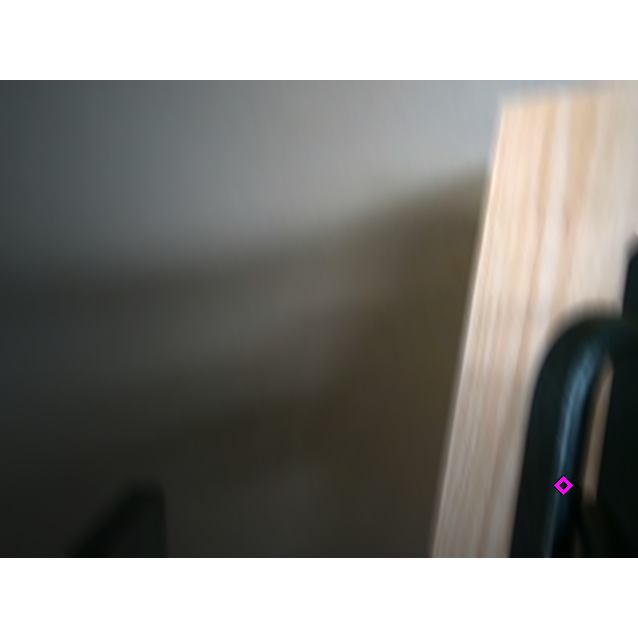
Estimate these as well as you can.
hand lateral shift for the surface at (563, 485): Right by 0.044 m
